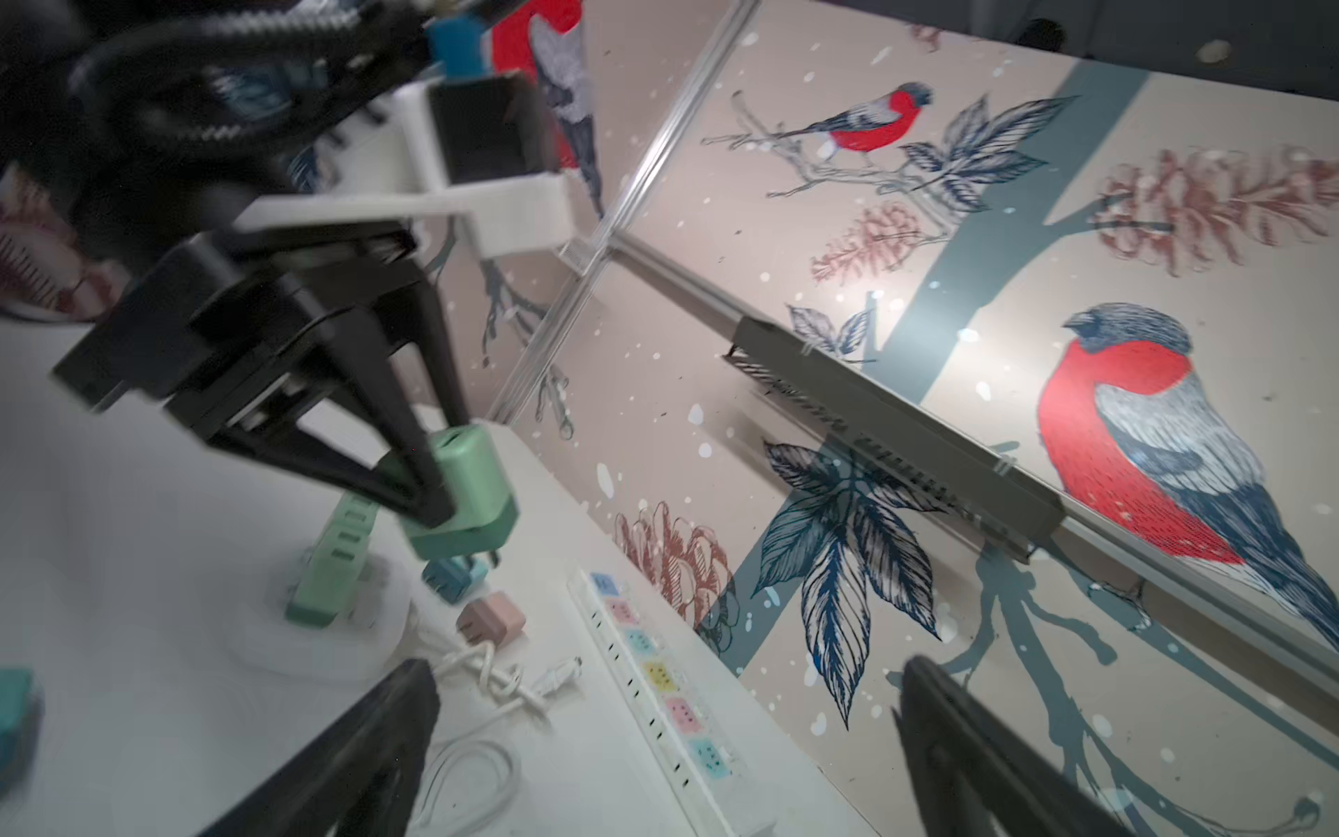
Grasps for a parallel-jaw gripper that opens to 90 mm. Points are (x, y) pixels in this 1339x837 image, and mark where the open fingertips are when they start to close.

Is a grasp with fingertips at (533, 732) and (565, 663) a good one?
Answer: Yes

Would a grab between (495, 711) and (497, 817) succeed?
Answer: No

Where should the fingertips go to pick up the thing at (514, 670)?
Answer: [[457, 692], [560, 714]]

